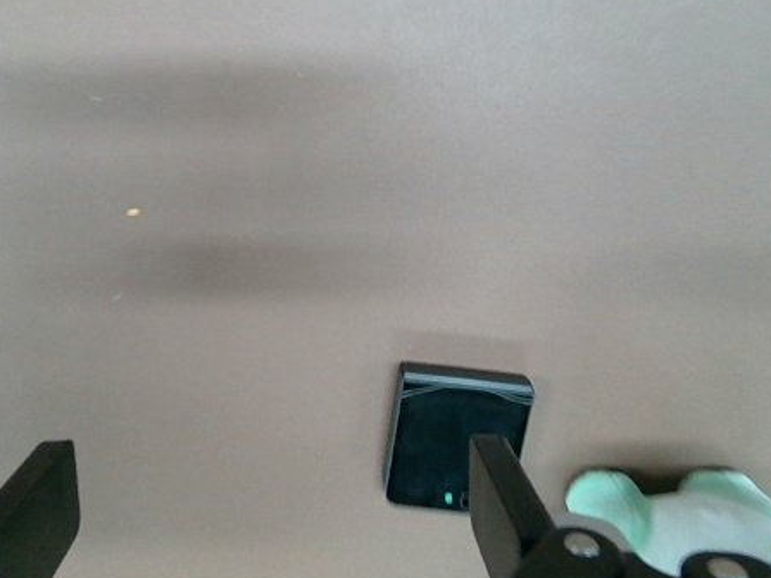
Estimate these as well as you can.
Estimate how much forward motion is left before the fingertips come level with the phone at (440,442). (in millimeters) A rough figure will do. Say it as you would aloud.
One hundred ninety-three millimetres.

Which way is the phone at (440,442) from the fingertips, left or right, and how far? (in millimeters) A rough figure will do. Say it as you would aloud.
Right by eighty millimetres.

